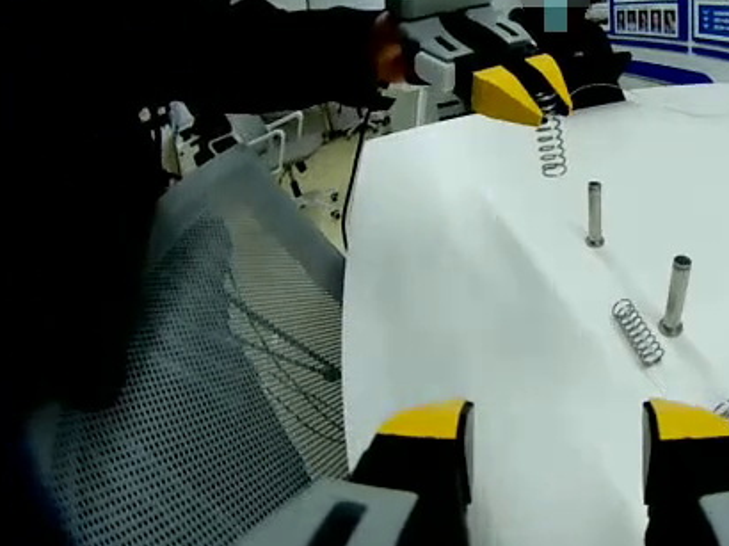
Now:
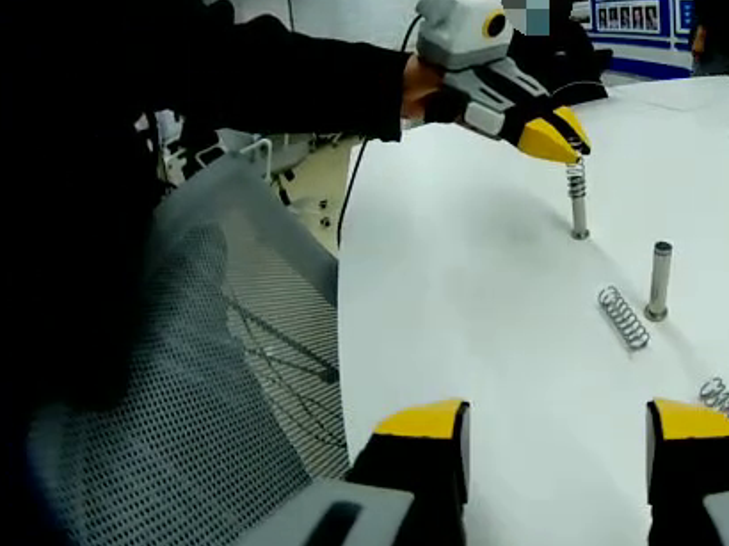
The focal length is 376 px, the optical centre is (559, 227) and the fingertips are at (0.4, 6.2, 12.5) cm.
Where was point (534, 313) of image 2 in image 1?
[544, 323]
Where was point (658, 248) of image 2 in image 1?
[677, 262]
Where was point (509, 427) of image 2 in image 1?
[513, 429]
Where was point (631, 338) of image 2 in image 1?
[645, 353]
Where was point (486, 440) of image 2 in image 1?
[490, 441]
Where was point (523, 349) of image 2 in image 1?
[532, 360]
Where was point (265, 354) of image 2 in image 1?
[268, 349]
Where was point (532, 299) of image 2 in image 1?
[543, 308]
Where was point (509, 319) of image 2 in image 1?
[518, 327]
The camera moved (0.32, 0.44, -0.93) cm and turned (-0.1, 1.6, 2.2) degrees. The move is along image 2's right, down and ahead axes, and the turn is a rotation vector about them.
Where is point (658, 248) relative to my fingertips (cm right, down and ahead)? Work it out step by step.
Same point in image 1: (677, 262)
Lens distortion: small
With the camera's turn undone = (677, 262) rotated by (0.1, -1.6, -2.2) degrees = (667, 257)
Disparity in x = 667 − 658 = 9 px, too small to triangulate
Depth ≈ 22.7 cm
Right of the camera ≈ 6.2 cm
Down from the camera ≈ 1.3 cm
From the fingertips = (right, down, depth) − fingertips = (6.2, 1.3, 22.7) − (0.4, 6.2, 12.5) = (5.8, -4.9, 10.2) cm
Would the fingertips close on that exact spot? no
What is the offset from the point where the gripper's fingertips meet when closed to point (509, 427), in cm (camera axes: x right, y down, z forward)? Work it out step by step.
Same point in image 1: (513, 429)
Lens distortion: too large to triangulate
Depth ≈ 18.6 cm
Right of the camera ≈ -2.8 cm
Down from the camera ≈ 11.1 cm
From the fingertips = (right, down, depth) − fingertips = (-2.8, 11.1, 18.6) − (0.4, 6.2, 12.5) = (-3.2, 4.9, 6.1) cm
Would the fingertips close on that exact spot? no
